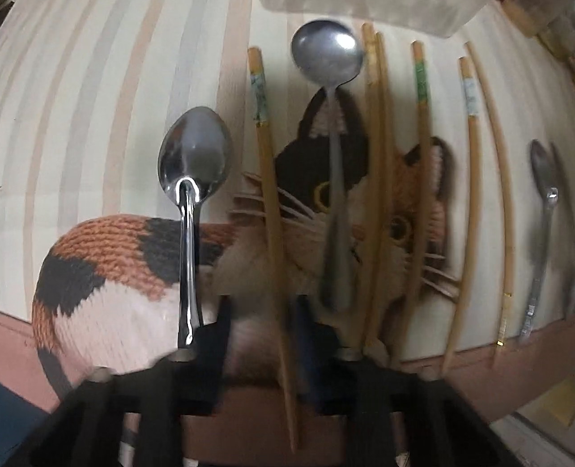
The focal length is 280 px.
i need the depth for the spoon seen at (x=190, y=196)
(A) 24 cm
(B) 12 cm

(B) 12 cm

What is the depth value of the knitted cat mat seen at (x=112, y=286)?
(A) 12 cm
(B) 3 cm
(C) 1 cm
(D) 6 cm

(A) 12 cm

What depth would a depth sensor at the camera report for the surface at (x=348, y=115)?
(A) 13 cm
(B) 8 cm
(C) 21 cm

(A) 13 cm

How far is the surface at (x=406, y=359) from me, looking through this camera?
(A) 6 cm
(B) 19 cm
(C) 13 cm
(D) 9 cm

(C) 13 cm

Can you tell if the surface at (x=211, y=448) is more than 20 cm away from the camera?
(A) Yes
(B) No

(B) No

